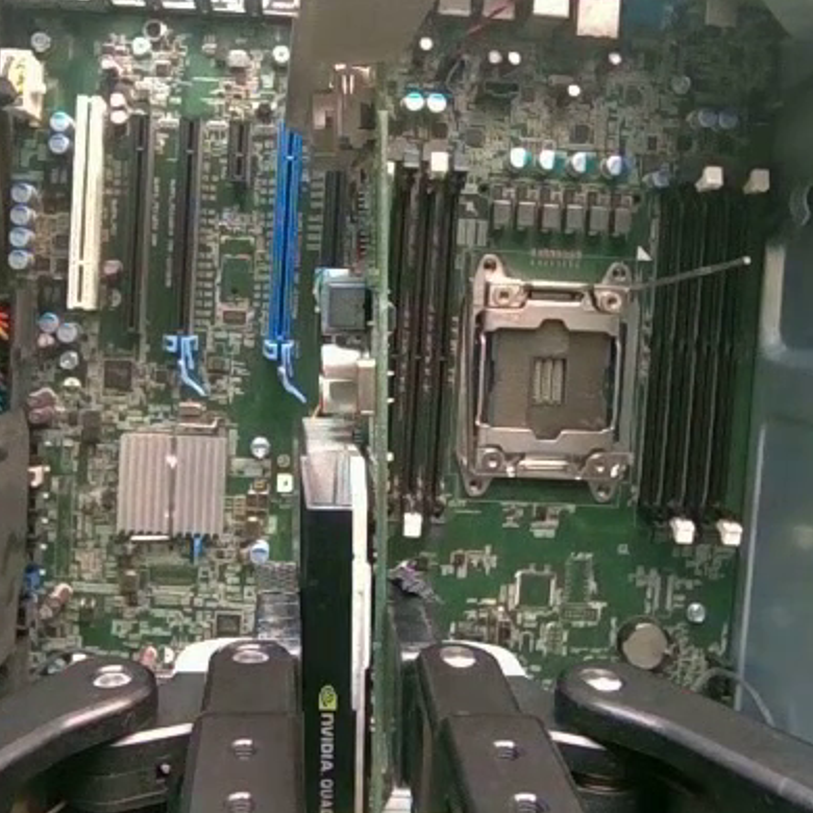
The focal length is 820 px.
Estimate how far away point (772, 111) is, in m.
0.35
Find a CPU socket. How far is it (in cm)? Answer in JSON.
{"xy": [545, 374], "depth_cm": 34.9}
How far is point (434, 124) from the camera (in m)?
0.34
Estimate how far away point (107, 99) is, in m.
0.34
